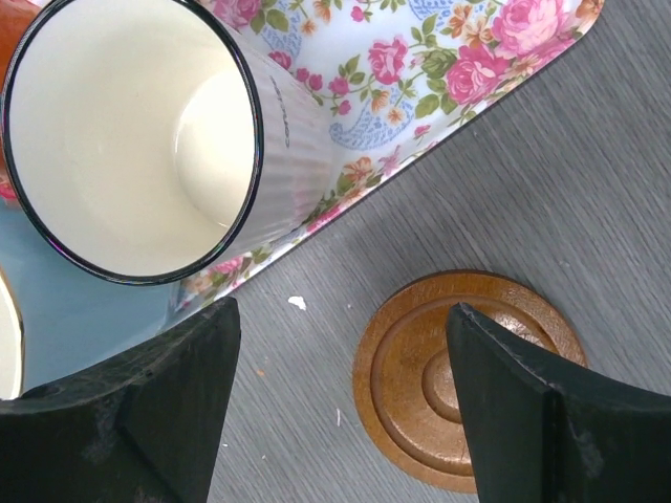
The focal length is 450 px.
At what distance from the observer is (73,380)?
8.4 cm

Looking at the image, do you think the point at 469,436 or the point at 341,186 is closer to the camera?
the point at 469,436

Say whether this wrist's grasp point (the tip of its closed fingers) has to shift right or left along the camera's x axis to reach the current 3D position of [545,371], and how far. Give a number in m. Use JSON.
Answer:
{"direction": "right", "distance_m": 0.038}

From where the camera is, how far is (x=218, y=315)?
0.129 meters

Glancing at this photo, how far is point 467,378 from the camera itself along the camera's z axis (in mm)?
123

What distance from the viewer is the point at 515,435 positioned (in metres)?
0.088

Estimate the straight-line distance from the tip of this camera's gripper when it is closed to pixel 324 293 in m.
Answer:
0.084

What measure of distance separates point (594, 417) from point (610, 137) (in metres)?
0.174

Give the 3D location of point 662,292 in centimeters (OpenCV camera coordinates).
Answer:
(14.6, 1.9, 19.5)

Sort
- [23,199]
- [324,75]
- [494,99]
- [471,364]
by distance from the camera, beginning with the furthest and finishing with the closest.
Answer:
[324,75] → [494,99] → [23,199] → [471,364]

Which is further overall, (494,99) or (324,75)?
(324,75)

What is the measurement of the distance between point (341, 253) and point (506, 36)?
0.123 meters

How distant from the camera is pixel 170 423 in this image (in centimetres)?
9.4

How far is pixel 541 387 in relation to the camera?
0.077 metres

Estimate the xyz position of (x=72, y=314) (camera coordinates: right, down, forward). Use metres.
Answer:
(-0.089, 0.022, 0.156)

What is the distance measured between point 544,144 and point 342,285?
4.54 inches

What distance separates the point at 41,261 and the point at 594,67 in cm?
22.7

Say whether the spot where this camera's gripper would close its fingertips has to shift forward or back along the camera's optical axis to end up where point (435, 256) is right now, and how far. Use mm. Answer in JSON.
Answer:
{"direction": "forward", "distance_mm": 68}

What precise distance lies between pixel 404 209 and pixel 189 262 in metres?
0.111

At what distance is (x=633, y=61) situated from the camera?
0.187 m

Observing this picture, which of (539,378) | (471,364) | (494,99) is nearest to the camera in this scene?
(539,378)

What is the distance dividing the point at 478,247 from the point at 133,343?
0.163 m

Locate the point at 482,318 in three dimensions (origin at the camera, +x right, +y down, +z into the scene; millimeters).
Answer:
(41, 18, 123)

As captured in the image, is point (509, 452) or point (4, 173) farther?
point (4, 173)

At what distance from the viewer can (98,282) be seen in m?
0.169

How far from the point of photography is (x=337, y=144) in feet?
0.715

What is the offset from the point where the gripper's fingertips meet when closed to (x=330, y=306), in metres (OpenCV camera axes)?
(-0.004, 0.008, 0.084)
